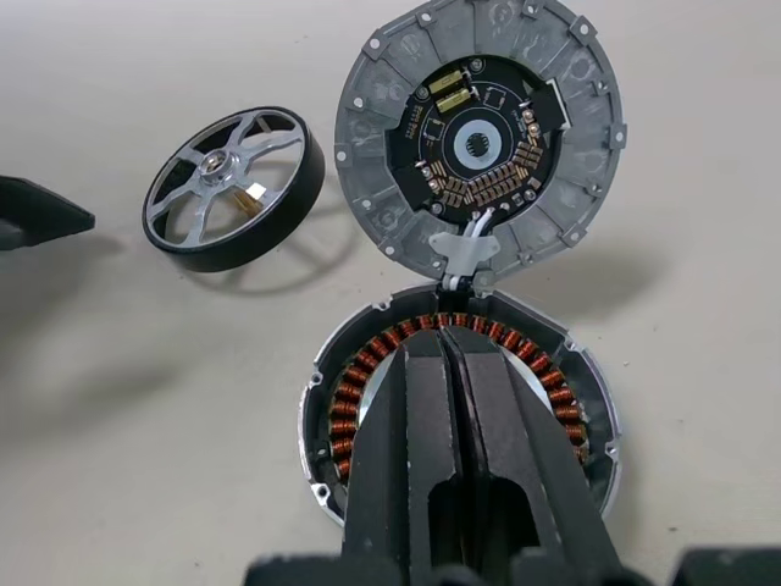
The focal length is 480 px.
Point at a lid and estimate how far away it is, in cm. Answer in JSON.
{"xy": [481, 128], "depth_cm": 15.5}
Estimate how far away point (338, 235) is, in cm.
23.3
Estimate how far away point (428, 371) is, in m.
0.078
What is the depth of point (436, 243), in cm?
16.0
